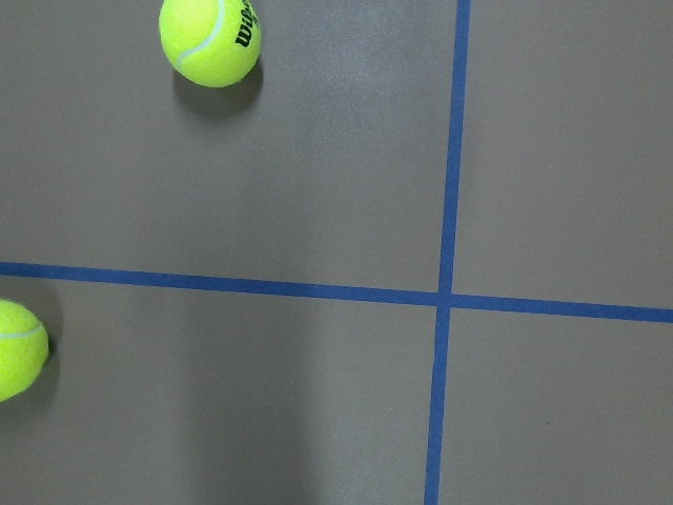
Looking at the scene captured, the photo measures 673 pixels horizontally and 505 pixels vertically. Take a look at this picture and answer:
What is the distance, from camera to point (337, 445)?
1.172 feet

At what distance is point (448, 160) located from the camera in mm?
365

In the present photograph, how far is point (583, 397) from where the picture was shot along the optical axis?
357 millimetres

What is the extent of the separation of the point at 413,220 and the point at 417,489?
0.198 metres

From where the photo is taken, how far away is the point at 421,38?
36.8cm

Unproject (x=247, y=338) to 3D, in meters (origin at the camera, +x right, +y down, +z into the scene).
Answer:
(-0.066, 0.065, 0.361)

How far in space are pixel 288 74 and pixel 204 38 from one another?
7.6cm

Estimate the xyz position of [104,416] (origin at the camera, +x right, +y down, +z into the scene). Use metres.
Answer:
(-0.172, 0.122, 0.359)

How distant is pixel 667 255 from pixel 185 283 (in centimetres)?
36.0

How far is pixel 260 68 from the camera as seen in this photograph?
0.367 meters

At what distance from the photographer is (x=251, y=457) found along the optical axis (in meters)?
0.357

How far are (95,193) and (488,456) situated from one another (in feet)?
1.153

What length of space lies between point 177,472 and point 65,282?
0.537 ft

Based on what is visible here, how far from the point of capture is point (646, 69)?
36.6 cm

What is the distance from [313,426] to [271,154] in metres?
0.205

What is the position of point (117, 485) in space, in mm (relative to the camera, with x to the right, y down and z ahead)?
(-162, 173, 356)

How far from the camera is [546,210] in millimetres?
363

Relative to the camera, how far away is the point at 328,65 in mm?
367
